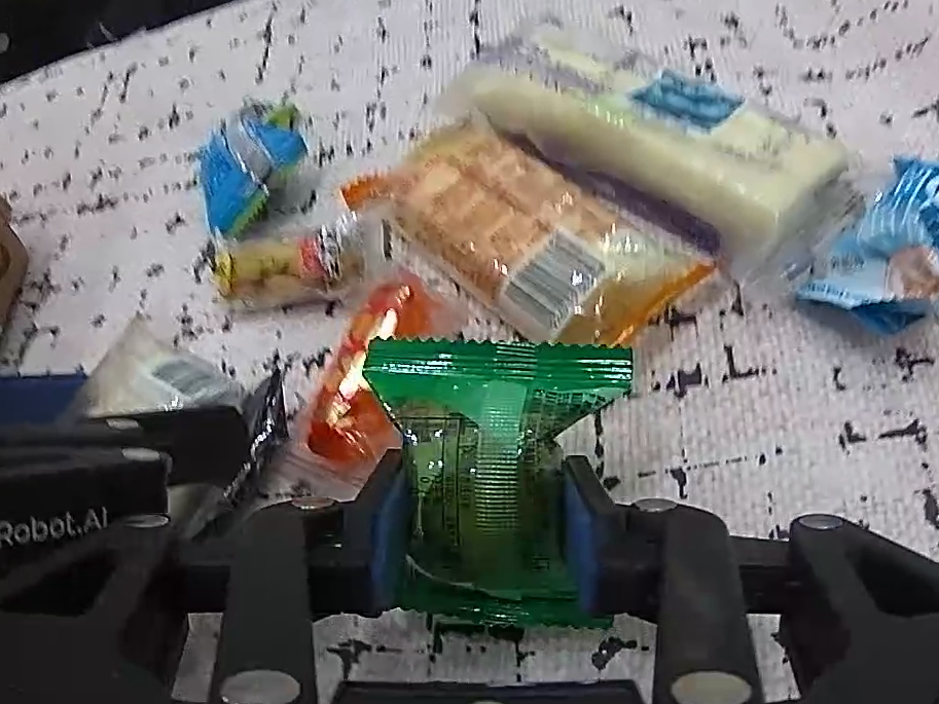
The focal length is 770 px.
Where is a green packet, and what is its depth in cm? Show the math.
Position in the image: (480, 413)
Endpoints: (489, 622), (499, 343)
Size in pixels = sqrt((499 - 489)**2 + (622 - 343)**2) = 279 px
Physical size ~ 5.1 cm
Distance = focal length * physical size / size in pixels = 770 * 5.1 / 279 = 14.1 cm
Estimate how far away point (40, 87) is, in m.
0.37
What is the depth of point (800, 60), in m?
0.25
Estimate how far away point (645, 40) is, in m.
0.26
